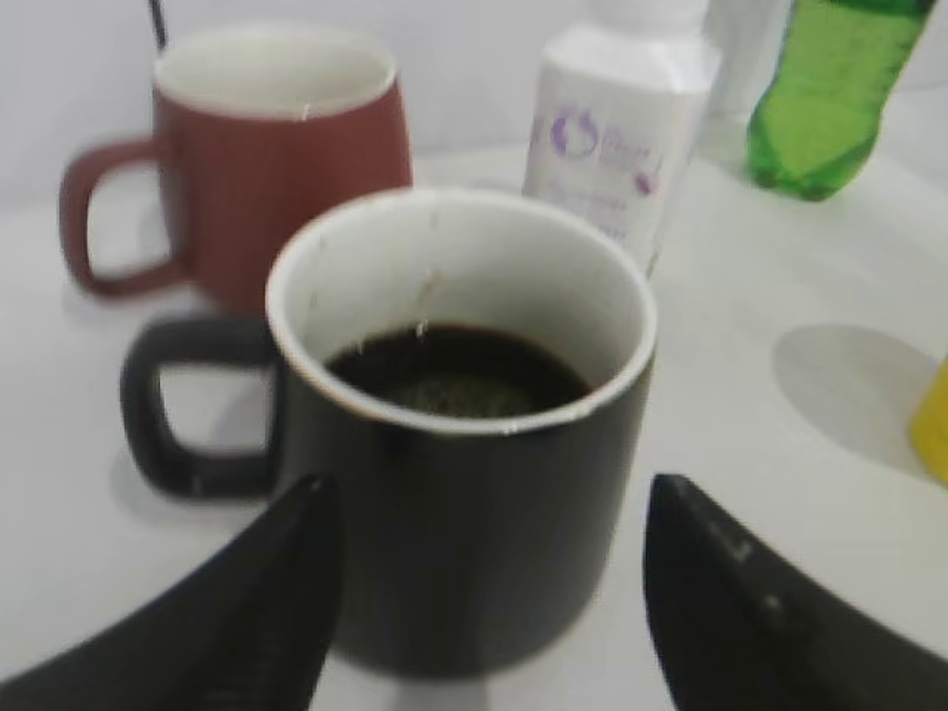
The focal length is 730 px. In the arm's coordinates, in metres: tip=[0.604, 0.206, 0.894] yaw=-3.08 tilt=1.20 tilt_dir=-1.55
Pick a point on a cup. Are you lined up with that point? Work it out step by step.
Cup: pixel (282, 117)
Going straight down, the gripper lands: below the picture
Offset right in the picture ≈ -0.062 m
Offset up in the picture ≈ 0.135 m
Picture right, in the arm's axes = (cos(yaw), sin(yaw)) = (cos(-3.08), sin(-3.08)) = (-0.998, -0.062)
Picture up, in the arm's axes = (-sin(yaw), cos(yaw)) = (0.062, -0.998)
Move = offset right × picture right + offset up × picture up = -0.062 × (-0.998, -0.062) + 0.135 × (0.062, -0.998) = (0.070, -0.131) m
Goal = tip + move = (0.604, 0.206) + (0.070, -0.131) = (0.674, 0.075) m
Distance to move = √(0.070² + (-0.131)²) = 0.149 m
Lined up (within 0.02 m)? 0.149 ≥ 0.02, so no
